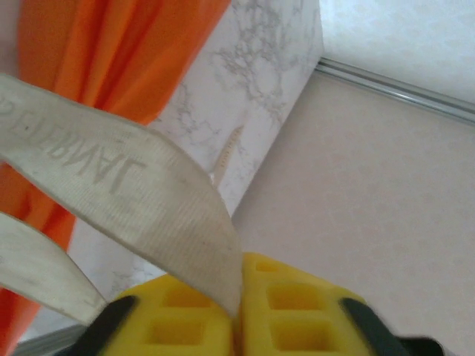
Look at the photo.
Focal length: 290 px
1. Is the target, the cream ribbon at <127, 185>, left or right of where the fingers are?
left
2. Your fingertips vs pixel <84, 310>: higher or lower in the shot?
higher
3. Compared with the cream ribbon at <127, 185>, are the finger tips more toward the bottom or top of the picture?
bottom
